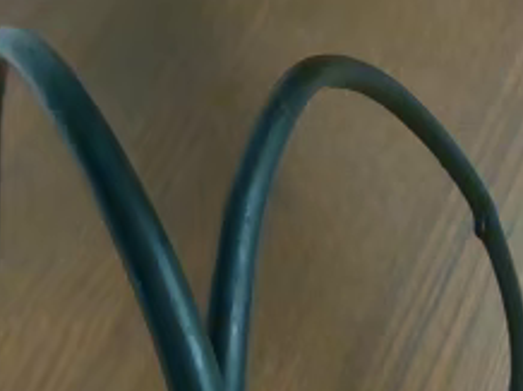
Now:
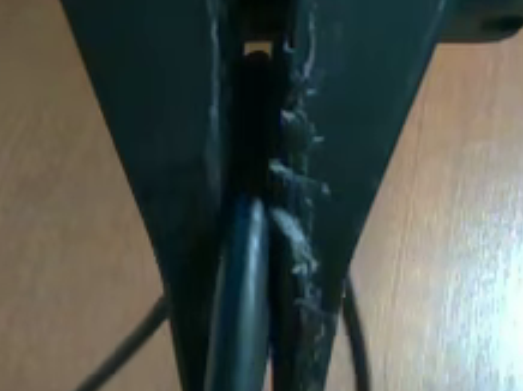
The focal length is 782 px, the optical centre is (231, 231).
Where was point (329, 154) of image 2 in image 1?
moved
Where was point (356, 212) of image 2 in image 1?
moved
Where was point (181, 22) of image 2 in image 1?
moved
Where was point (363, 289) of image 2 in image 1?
out of view
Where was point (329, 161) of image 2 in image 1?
moved
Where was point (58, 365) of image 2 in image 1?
[321, 177]
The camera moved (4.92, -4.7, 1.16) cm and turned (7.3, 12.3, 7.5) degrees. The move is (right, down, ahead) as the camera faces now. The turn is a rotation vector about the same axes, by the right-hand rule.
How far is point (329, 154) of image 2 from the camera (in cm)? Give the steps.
Match in image 1: it moved, so can't triangulate
Depth ≈ 8.9 cm
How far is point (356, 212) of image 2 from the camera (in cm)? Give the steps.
Match in image 1: it moved, so can't triangulate
Depth ≈ 9.2 cm
